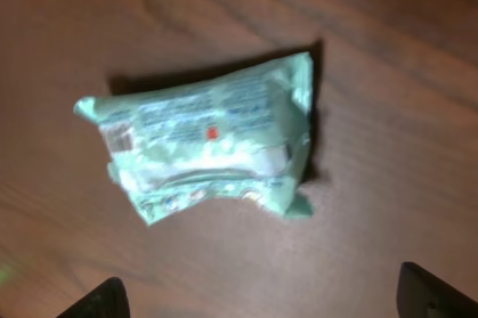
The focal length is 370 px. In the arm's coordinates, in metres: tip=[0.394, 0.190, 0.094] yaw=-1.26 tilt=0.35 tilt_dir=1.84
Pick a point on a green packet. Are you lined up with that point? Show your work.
Green packet: at (208, 140)
Spot straight below the gripper: (326, 157)
Error right in the image ≈ -0.049 m
Error up in the image ≈ 0.012 m
Image right, in the arm's axes = (cos(yaw), sin(yaw)) = (cos(-1.26), sin(-1.26)) = (0.306, -0.952)
Image up, in the arm's axes = (-sin(yaw), cos(yaw)) = (0.952, 0.306)
Move = error right · image right + error up · image up = -0.049 · (0.306, -0.952) + 0.012 · (0.952, 0.306) = (-0.004, 0.050) m
Target = tip + move = (0.394, 0.190) + (-0.004, 0.050) = (0.390, 0.240) m
Distance to move = √((-0.004)² + 0.050²) = 0.050 m
Lined up (within 0.02 m)? 0.050 ≥ 0.02, so no
